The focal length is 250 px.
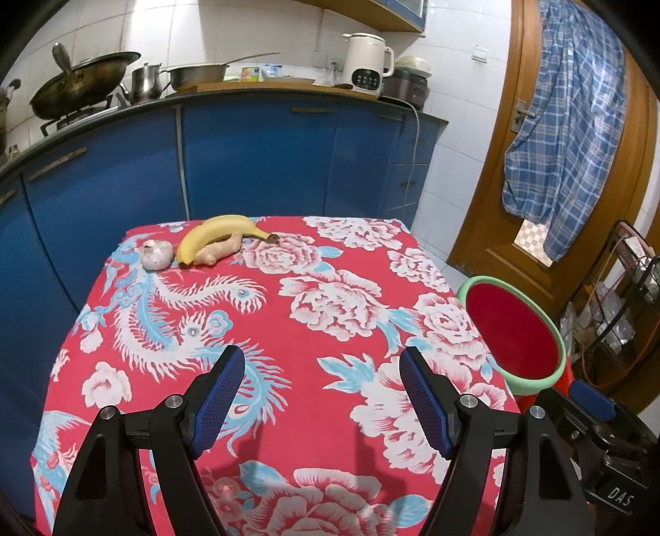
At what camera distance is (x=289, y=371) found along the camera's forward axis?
238 mm

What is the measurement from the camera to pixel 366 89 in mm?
771

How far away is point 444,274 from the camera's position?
52.23 inches

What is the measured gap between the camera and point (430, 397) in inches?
3.07

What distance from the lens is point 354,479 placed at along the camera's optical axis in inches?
6.40

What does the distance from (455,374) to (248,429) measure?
0.737ft

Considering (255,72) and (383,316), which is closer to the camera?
(383,316)

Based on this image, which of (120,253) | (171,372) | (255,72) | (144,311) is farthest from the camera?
(255,72)

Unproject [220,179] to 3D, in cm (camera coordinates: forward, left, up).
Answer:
(55.8, 25.6, 25.2)

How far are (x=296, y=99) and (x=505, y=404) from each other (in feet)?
2.494

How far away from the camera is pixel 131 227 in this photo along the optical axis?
1.484 feet

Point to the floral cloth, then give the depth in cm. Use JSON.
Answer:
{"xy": [314, 353], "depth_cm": 25.6}

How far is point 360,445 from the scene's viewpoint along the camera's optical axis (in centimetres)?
18.7

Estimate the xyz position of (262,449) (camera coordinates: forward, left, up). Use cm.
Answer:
(17.5, 5.2, -14.0)

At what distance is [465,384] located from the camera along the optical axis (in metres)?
0.239

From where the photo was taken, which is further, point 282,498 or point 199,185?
point 199,185

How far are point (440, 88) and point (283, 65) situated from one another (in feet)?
2.672

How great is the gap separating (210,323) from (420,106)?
140.6cm
